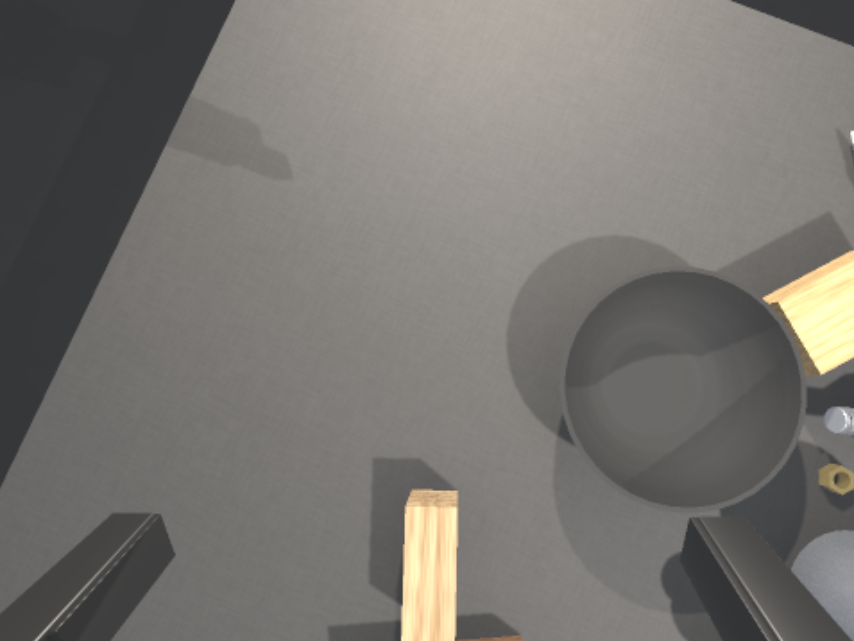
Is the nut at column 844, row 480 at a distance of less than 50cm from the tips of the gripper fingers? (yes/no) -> yes
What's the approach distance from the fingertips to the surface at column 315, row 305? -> 22.4cm
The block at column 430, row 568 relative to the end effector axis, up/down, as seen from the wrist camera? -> down by 15.0cm
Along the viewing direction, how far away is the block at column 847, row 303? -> 25.9cm
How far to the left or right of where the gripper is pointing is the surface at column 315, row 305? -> left by 9.7cm
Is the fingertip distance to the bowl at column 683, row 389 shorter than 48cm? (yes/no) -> yes
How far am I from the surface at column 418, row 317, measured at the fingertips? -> 22.6cm
